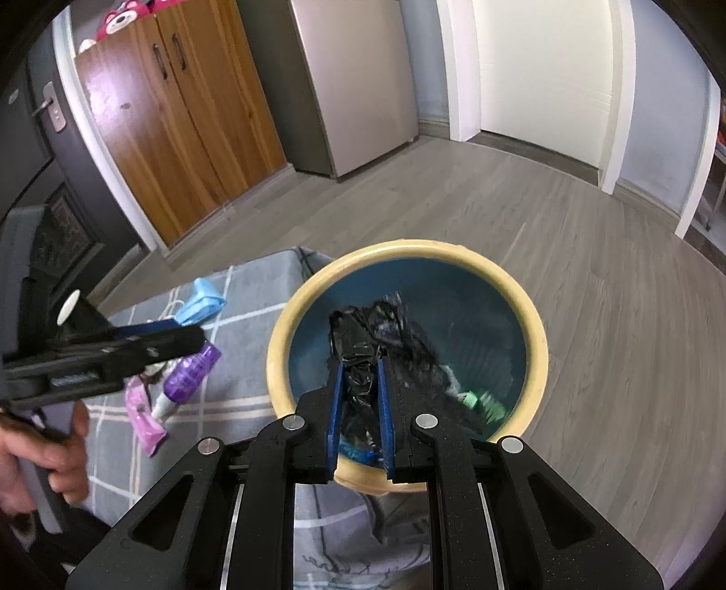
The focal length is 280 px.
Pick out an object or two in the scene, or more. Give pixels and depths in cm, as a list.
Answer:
- yellow-rimmed bin (538,346): 20.6 cm
- crumpled black bag (357,346): 13.5 cm

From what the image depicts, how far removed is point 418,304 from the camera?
14.53 inches

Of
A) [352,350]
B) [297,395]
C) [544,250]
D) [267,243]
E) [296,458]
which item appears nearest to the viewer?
[296,458]

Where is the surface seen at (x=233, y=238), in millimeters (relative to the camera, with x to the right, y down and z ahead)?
(-458, -219, 898)

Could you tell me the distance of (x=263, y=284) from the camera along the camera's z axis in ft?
1.20

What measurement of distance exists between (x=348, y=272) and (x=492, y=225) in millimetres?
580

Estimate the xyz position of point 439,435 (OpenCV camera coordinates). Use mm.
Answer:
(22, 39, 72)

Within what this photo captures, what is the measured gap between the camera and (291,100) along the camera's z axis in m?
0.81

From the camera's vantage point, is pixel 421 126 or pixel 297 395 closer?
pixel 297 395

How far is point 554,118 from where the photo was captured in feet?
2.91

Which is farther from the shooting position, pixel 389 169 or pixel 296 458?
pixel 389 169

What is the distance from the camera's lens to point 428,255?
1.014ft

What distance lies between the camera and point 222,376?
0.937ft

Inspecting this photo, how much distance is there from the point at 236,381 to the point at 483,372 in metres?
0.31

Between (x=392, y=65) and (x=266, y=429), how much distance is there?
1279 mm

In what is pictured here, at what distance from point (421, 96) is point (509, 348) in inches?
52.10

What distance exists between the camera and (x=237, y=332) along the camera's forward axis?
32.3 centimetres

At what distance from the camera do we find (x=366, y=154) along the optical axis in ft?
3.31
